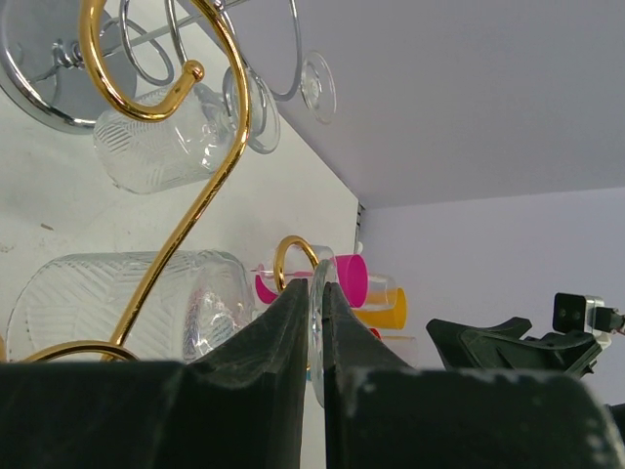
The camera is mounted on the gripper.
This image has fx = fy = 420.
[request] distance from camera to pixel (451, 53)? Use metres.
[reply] Approximately 0.611 m
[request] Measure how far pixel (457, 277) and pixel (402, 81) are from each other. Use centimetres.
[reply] Approximately 51.2 cm
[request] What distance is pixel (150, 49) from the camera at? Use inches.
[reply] Approximately 21.2 in
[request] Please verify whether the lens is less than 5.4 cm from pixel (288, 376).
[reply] No
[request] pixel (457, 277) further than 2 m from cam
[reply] No
